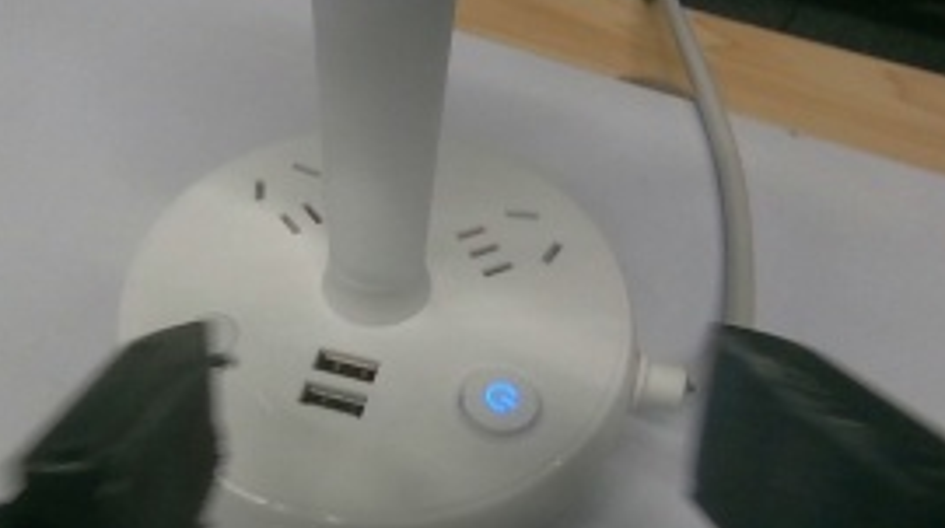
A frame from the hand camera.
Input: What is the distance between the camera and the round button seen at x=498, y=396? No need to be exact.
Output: The round button seen at x=498, y=396 sits about 15 centimetres away.
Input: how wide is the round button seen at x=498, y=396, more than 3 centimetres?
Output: No.
